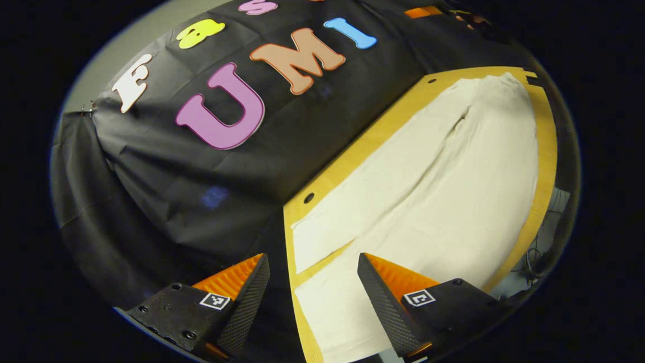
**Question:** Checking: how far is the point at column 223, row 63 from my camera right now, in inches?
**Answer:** 17.4 in from the camera.

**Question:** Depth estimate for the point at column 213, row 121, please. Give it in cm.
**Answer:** About 50.7 cm from the camera.

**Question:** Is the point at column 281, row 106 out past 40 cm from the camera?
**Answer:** Yep

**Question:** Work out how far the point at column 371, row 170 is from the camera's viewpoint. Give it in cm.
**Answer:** Looks like 50.8 cm.

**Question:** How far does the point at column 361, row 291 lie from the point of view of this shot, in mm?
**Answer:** Estimated at 238 mm.

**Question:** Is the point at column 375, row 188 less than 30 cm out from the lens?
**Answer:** Nope

